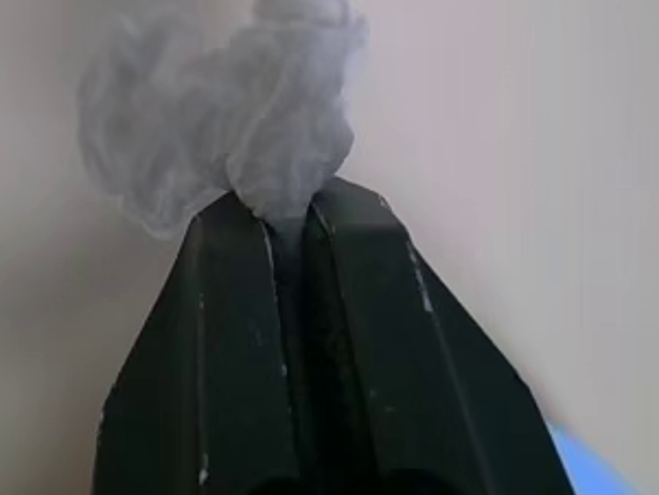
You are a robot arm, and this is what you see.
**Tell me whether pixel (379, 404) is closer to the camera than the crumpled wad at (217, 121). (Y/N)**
Y.

